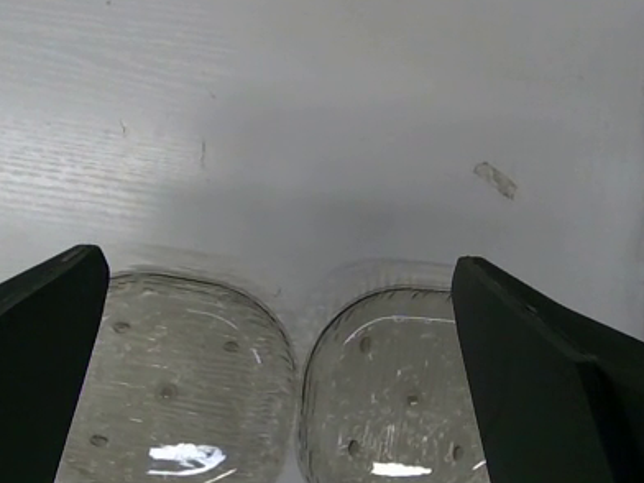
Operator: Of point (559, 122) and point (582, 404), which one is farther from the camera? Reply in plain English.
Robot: Point (559, 122).
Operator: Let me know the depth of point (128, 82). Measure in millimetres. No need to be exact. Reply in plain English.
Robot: That's 348 mm.
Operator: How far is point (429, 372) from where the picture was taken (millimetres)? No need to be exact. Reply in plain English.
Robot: Estimated at 393 mm.
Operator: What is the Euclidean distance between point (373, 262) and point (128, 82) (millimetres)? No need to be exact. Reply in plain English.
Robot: I get 172 mm.
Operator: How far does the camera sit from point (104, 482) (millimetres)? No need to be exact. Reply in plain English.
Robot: Maybe 369 mm.
